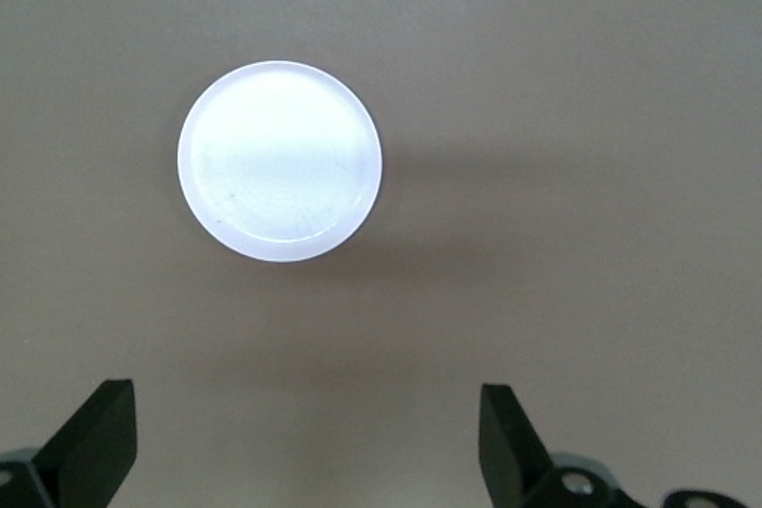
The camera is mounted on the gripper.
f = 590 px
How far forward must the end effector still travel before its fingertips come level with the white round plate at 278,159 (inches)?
15.3 in
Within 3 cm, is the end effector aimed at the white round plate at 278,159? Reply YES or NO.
NO
